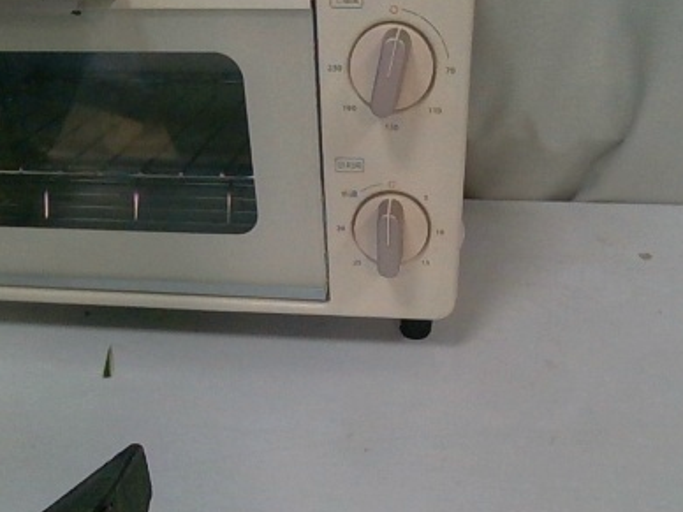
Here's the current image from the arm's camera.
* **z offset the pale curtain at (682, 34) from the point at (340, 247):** 131 millimeters.
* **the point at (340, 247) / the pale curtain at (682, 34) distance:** 302 millimeters.
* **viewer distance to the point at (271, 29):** 300 millimeters.
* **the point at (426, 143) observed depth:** 311 millimeters.
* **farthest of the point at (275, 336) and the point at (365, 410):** The point at (275, 336).
